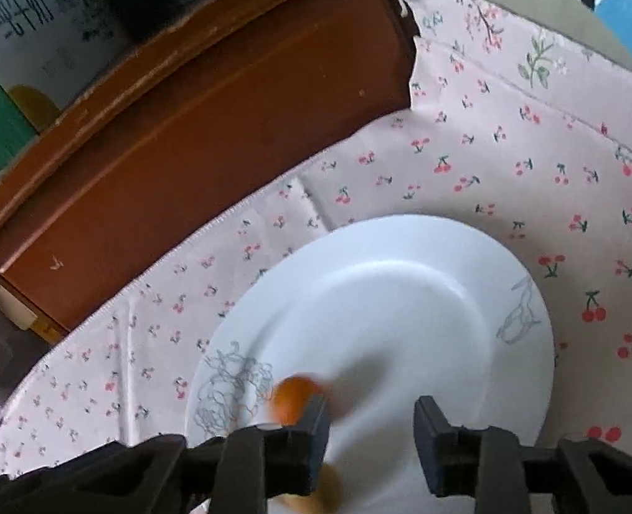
The nearer to the camera, of pixel (253, 383) and pixel (189, 136), is pixel (253, 383).
The nearer to the camera, of pixel (113, 379) and pixel (207, 205), is pixel (113, 379).
The nearer to the camera, of pixel (31, 19) and pixel (587, 263), is pixel (587, 263).
Pixel (627, 466) is at a depth of 62 mm.
